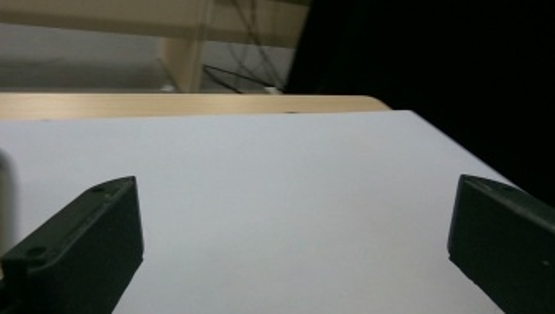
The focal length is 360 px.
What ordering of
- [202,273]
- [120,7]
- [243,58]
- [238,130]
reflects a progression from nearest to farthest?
[202,273], [238,130], [120,7], [243,58]

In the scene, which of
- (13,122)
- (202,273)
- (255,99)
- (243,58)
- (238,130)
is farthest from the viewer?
(243,58)

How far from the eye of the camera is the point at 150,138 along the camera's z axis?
1.315ft

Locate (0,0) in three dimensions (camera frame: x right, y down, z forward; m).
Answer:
(-1.030, -0.581, 1.292)

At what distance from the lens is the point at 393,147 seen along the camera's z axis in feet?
1.859

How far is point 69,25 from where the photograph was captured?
146.8cm

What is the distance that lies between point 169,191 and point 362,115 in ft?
1.336

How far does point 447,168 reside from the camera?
55.9 centimetres

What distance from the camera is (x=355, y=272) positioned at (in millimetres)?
323

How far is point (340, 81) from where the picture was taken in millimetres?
1555

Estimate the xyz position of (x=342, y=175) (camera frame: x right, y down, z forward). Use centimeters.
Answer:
(8.2, 2.3, 45.4)

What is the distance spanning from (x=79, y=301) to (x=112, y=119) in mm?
388

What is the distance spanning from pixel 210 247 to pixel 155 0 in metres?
1.593

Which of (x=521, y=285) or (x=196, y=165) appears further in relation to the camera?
(x=196, y=165)

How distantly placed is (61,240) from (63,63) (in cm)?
220.1

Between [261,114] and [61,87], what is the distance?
1.566 meters

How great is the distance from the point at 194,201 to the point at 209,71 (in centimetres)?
207.5

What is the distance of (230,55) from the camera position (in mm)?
2318

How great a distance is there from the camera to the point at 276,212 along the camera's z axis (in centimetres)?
35.9

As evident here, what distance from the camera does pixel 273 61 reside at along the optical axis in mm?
2262

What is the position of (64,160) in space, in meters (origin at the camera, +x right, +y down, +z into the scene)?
(-0.204, 0.003, 0.333)

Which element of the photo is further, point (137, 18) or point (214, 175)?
point (137, 18)

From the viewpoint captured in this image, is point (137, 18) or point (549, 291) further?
point (137, 18)
